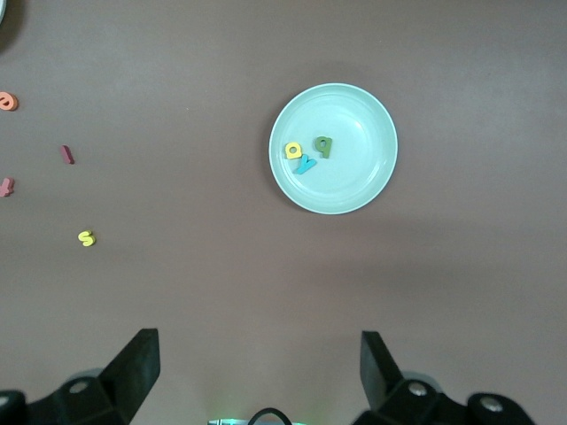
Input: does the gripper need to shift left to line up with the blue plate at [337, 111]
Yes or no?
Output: No
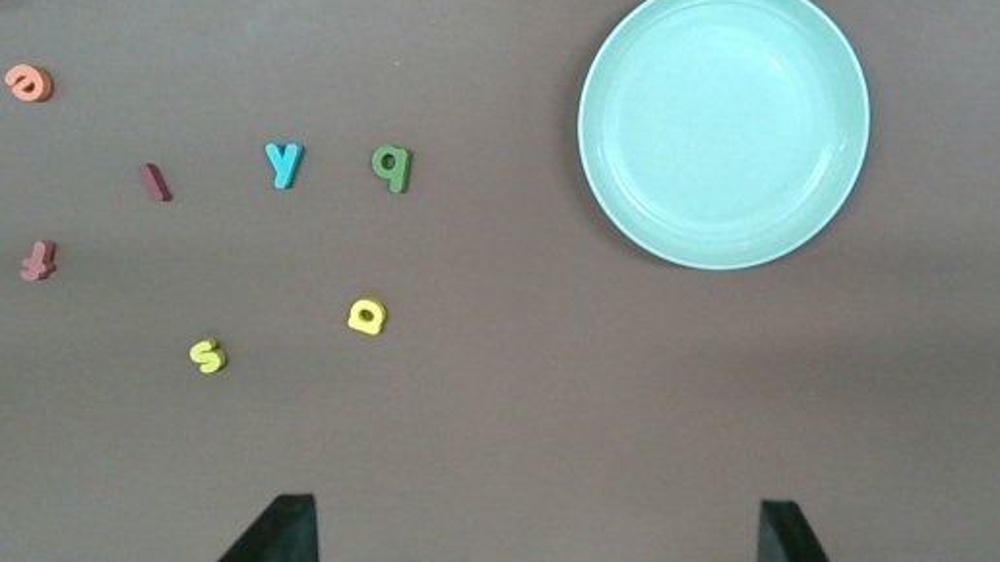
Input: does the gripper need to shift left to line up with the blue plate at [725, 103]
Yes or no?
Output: No
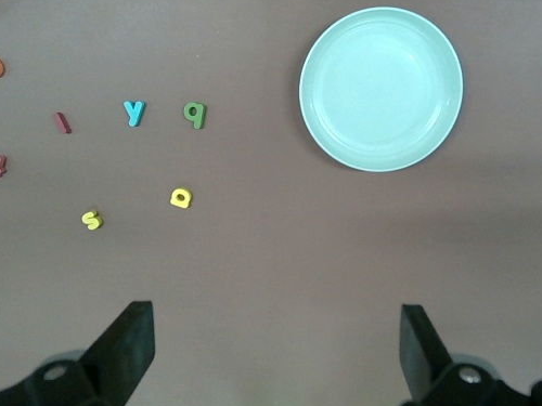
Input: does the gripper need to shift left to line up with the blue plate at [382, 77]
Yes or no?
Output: No
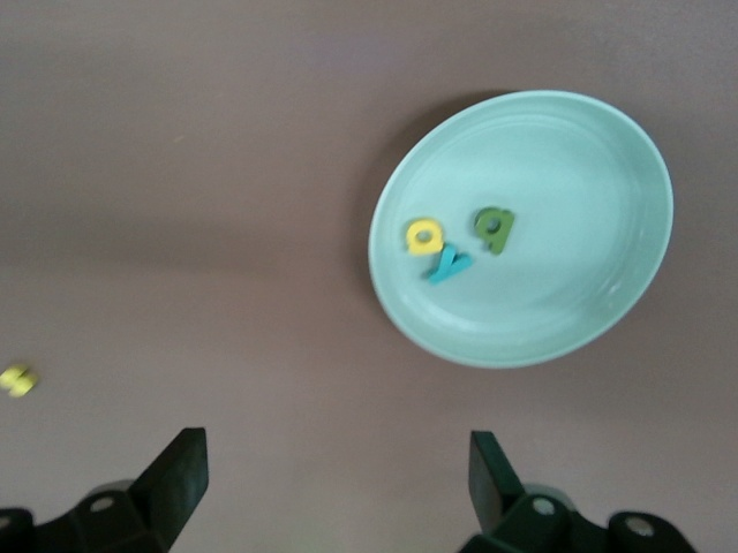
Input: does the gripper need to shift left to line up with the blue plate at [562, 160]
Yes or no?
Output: No
